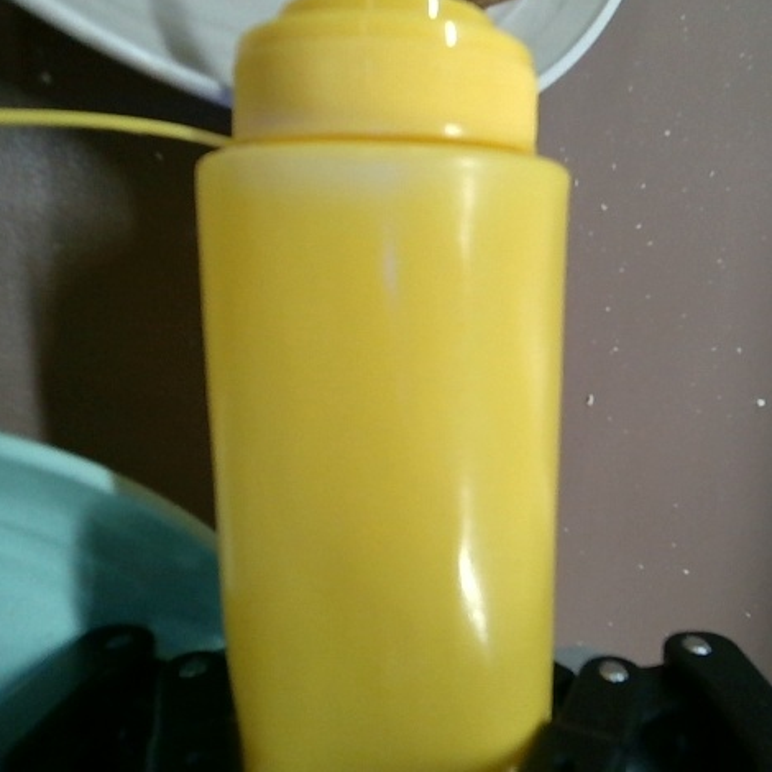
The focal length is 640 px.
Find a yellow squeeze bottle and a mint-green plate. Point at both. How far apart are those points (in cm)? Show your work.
Yellow squeeze bottle: pixel (381, 396), depth ≈ 7.4 cm
Mint-green plate: pixel (33, 542), depth ≈ 10.1 cm
Difference in the image plane ≈ 6.4 cm
Depth difference = 10.1 - 7.4 = 2.7 cm
Straight-line distance = √(difference in the image plane² + depth difference²) = √(6.4² + 2.7²) = 6.9 cm
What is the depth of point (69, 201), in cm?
10.8
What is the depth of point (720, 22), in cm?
23.1
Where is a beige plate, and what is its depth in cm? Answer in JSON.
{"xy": [579, 25], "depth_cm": 15.1}
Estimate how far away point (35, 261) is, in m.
0.106
